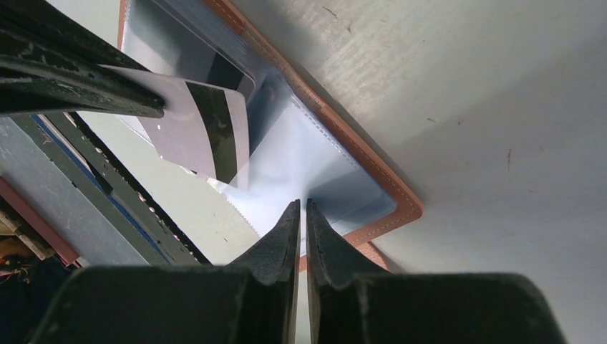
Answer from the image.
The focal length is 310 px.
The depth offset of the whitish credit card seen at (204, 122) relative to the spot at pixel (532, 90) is 3.8 cm.
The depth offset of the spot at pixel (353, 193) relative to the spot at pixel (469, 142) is 3.1 cm.
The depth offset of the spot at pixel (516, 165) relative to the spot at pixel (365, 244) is -5.5 cm.
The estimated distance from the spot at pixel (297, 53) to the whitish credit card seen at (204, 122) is 4.5 cm.
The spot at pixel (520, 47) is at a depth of 8.0 cm.
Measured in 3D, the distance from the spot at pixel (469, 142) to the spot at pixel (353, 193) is 4.9 cm.
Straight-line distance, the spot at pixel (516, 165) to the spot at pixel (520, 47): 3.7 cm.
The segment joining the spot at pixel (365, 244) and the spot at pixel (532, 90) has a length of 9.6 cm.
